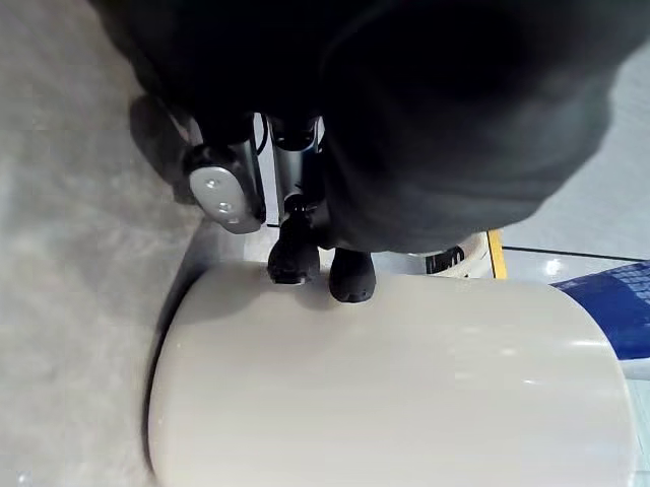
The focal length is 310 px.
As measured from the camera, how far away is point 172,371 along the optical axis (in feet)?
0.319

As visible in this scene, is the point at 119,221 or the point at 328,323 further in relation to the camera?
the point at 328,323

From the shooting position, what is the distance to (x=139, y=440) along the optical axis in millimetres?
95

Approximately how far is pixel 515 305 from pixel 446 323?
0.021 m

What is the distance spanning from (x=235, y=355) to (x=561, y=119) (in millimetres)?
101

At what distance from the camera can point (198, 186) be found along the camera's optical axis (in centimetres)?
9.5

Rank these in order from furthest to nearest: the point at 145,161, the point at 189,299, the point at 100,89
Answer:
the point at 189,299 → the point at 145,161 → the point at 100,89

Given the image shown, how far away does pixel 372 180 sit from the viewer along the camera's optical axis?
71mm

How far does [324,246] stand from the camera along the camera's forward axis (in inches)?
4.33

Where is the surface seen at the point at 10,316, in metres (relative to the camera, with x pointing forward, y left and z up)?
(0.047, 0.050, -0.010)

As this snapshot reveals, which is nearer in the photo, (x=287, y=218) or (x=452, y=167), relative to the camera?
(x=452, y=167)

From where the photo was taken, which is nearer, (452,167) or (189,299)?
(452,167)

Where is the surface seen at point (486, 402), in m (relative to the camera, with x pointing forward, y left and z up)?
(0.089, -0.045, -0.043)

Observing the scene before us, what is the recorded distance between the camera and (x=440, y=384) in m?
0.091

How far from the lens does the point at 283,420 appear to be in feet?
0.321

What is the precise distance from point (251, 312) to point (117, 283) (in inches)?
1.58

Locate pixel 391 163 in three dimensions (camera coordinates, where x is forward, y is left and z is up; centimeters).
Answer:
(6.5, -1.3, 1.9)

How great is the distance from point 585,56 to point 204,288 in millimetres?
113

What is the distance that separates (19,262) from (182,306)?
0.058 meters

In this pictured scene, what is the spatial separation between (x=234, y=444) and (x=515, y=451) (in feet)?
0.276

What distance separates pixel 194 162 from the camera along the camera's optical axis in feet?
0.296

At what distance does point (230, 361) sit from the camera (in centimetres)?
9.9

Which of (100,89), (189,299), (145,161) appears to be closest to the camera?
(100,89)
